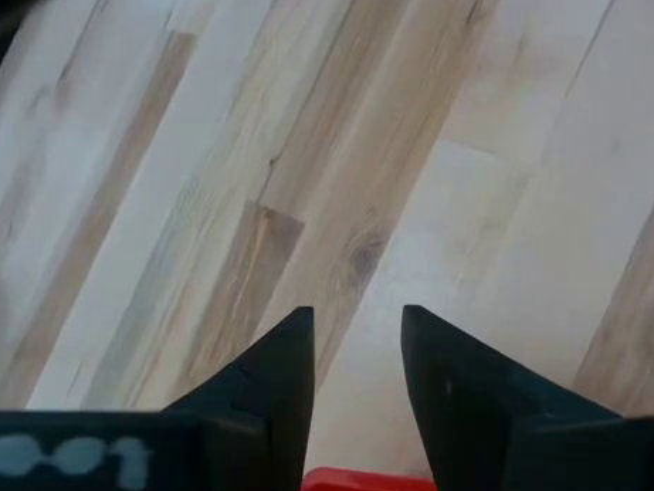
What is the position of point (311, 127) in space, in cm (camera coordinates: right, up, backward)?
(-0.8, 6.2, -24.1)

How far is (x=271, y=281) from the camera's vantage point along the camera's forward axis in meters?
0.23

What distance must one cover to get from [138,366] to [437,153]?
7.70 inches

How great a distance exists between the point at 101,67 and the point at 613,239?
1.125ft

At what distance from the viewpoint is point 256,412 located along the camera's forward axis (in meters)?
0.06

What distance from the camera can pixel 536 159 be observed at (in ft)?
0.62

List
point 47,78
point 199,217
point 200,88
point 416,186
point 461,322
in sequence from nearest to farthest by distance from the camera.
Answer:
point 461,322 < point 416,186 < point 199,217 < point 200,88 < point 47,78

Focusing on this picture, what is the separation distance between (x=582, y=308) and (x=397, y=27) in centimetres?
15.9

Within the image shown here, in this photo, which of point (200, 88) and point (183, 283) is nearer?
point (183, 283)

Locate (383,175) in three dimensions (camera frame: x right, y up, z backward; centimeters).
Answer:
(2.6, 3.3, -21.7)

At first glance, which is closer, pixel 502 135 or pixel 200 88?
pixel 502 135

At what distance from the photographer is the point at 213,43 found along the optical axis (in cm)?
28.8

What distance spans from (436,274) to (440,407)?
11.8cm

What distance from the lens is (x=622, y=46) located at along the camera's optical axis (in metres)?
0.18

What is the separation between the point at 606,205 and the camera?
17.4 centimetres

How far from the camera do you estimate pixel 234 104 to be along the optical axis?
0.27 metres

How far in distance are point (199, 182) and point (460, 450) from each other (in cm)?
22.5

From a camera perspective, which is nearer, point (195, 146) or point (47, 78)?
point (195, 146)

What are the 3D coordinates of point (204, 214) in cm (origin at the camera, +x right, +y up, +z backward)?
(-6.9, 1.7, -25.9)

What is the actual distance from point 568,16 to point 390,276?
0.14m

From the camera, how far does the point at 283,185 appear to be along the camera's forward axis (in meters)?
0.24

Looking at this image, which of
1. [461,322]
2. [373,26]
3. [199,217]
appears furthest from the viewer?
[199,217]

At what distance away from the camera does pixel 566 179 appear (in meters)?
0.18
